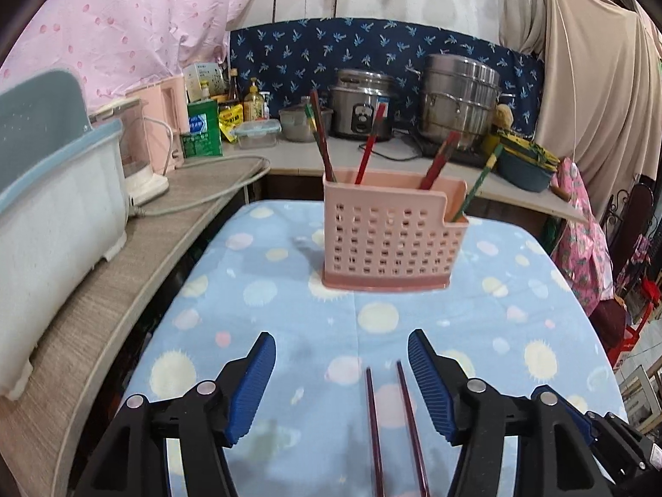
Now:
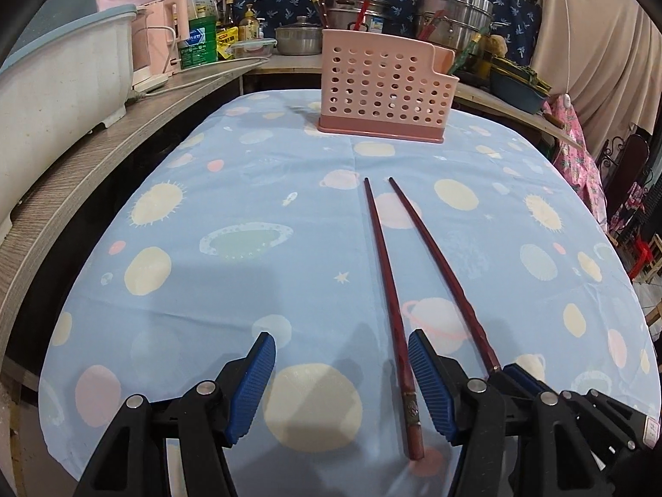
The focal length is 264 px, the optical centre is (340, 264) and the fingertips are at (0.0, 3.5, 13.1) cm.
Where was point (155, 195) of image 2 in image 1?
[169, 367]
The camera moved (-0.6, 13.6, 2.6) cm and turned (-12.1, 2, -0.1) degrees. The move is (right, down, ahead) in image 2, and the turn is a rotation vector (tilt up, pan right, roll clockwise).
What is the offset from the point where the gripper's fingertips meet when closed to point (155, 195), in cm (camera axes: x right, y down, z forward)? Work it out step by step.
Same point in image 1: (169, 367)
Lens distortion: too large to triangulate
Estimated depth ≈ 22.6 cm
Right of the camera ≈ -19.9 cm
Down from the camera ≈ -7.5 cm
Offset = (right, down, depth) − fingertips = (-19.9, -7.5, 22.6) − (0.0, 3.5, 13.1) = (-19.9, -11.0, 9.5) cm
Between the fingers? no
